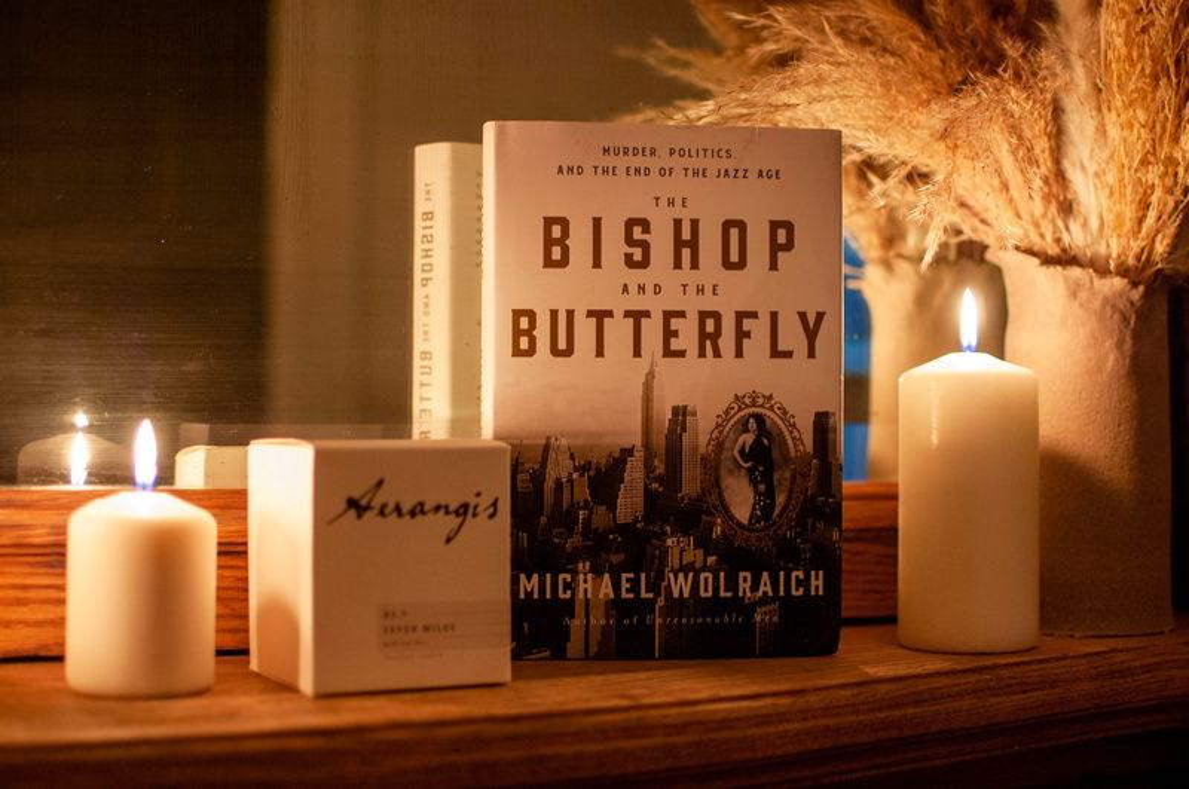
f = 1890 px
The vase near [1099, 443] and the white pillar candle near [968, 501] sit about 8.5 cm from each other.
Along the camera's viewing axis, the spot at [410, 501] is 75.4 cm out.
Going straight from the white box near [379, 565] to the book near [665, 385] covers 15.6 cm.
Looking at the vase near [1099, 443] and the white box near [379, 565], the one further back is the vase.
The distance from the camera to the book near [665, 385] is 82.6 cm.
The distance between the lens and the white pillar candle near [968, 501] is 85.1 cm.
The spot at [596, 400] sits 82.0 cm from the camera.
